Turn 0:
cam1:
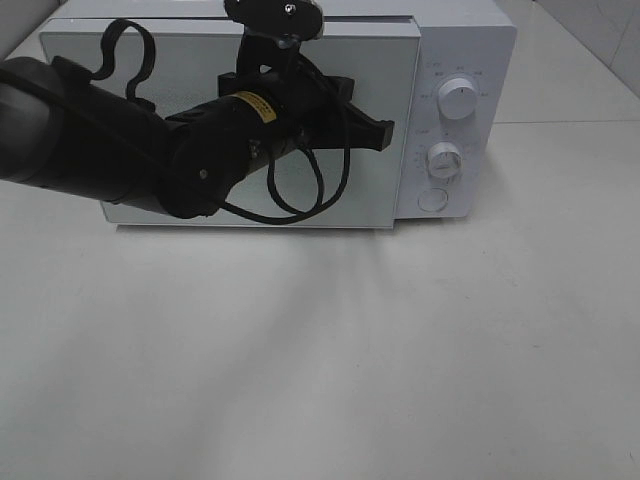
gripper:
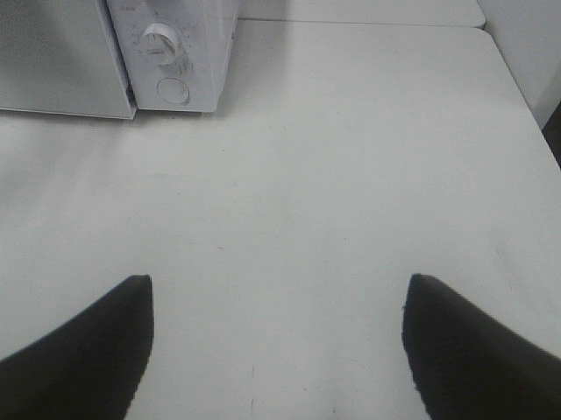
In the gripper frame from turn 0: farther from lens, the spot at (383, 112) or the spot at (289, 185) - the spot at (383, 112)
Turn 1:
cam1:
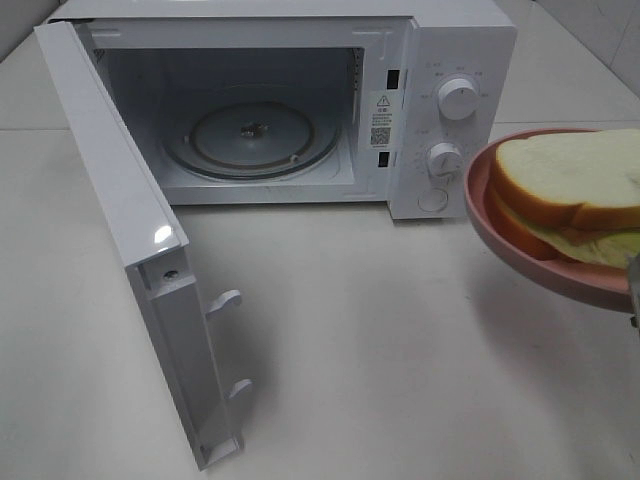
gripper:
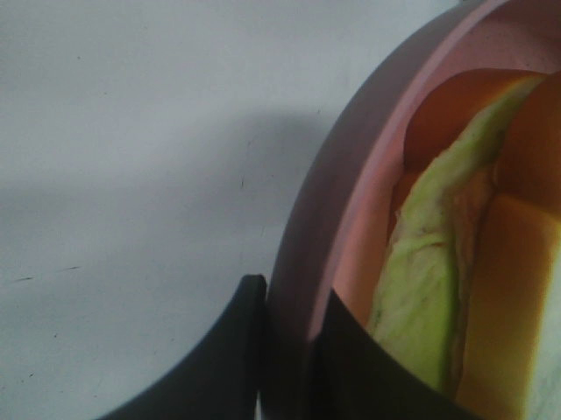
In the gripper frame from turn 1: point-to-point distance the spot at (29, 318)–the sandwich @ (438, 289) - 229 mm
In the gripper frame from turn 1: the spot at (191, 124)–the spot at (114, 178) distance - 58 mm
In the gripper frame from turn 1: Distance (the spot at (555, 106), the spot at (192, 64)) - 208 mm
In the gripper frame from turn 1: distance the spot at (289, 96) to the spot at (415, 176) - 205 mm
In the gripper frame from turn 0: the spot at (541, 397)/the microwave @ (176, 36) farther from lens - the microwave @ (176, 36)
